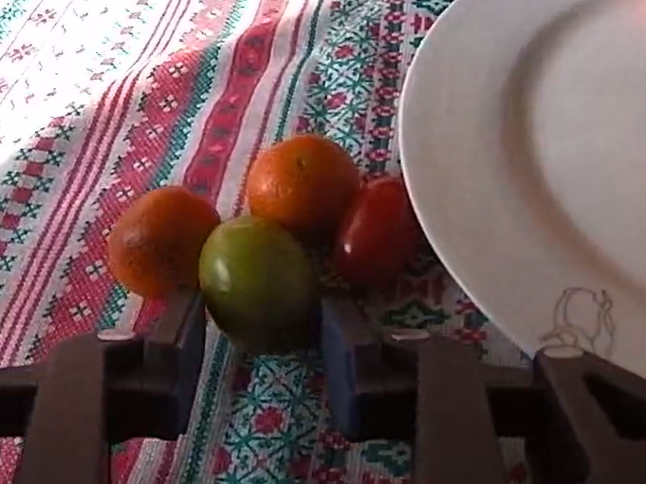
Suppose the cherry tomato seen at x=376, y=233 is centered in the frame; which way should the camera turn to center the green lime instead, left or right? -> left
To set a cup at the far left of the pair in the image, next to which object should it go, the cherry tomato seen at x=376, y=233 or the green lime? -> the green lime
